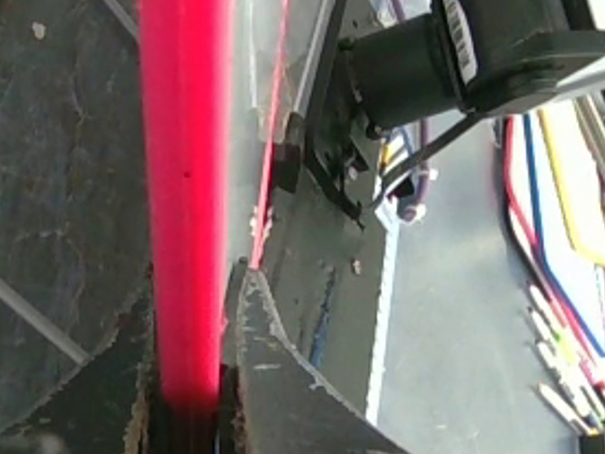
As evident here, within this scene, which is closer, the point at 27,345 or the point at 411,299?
the point at 27,345

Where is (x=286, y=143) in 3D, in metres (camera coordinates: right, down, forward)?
(-0.010, -0.045, 0.462)

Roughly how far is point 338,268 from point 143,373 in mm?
387

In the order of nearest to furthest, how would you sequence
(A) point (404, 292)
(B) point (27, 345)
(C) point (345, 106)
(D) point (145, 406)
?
(D) point (145, 406) < (B) point (27, 345) < (C) point (345, 106) < (A) point (404, 292)

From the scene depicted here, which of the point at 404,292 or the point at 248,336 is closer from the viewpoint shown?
the point at 248,336

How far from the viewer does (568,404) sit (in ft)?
2.801

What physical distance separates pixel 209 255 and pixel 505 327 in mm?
702

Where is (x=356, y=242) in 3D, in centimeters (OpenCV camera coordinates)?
(3.0, 0.9, 50.8)

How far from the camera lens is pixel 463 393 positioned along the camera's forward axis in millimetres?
617

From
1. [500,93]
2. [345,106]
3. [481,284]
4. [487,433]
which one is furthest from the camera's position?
[481,284]

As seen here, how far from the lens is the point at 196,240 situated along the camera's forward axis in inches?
2.90

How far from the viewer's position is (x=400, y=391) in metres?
0.526

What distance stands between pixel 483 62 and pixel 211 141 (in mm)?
437

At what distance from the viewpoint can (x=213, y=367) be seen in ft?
0.292

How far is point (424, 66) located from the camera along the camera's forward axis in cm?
52.0

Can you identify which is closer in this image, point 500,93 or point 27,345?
point 27,345

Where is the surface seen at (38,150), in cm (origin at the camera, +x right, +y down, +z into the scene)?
(-9.4, -2.7, 29.7)

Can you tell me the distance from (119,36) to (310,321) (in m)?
0.176

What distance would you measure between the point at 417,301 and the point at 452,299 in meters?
0.073

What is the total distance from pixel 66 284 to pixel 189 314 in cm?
22.5

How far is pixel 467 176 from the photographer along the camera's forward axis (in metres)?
0.771

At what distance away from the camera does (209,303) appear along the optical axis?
8.1 cm

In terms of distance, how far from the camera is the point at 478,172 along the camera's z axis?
80.5 centimetres
